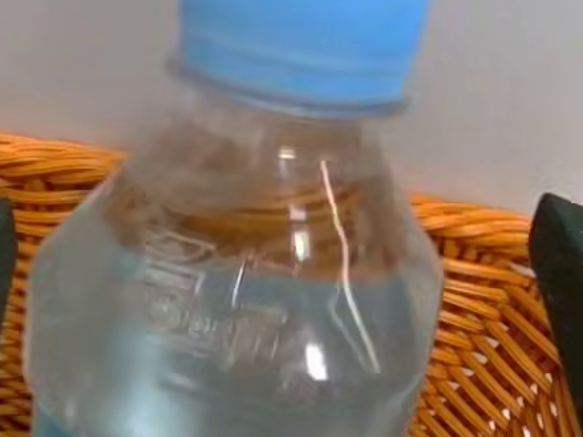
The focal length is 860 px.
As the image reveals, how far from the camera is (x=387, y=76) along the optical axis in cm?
19.1

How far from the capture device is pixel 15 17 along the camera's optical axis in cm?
18.5

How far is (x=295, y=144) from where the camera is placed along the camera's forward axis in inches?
7.85

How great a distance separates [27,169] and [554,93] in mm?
123

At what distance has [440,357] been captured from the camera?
0.778 ft

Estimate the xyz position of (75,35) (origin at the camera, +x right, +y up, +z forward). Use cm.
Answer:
(-4.8, 4.0, 18.8)

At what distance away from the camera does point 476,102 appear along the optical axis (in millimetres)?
197

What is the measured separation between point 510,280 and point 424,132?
4.6 centimetres

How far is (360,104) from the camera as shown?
19.5 cm

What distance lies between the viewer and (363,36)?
7.16 inches

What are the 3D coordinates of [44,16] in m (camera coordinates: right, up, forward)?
(-0.054, 0.044, 0.184)

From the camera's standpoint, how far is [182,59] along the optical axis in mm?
191

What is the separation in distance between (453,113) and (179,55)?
6.2 cm

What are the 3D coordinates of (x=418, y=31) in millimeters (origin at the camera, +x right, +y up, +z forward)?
(26, 38, 184)

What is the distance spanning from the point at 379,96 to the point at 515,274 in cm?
6.0

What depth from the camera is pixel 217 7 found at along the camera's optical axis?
7.07 inches
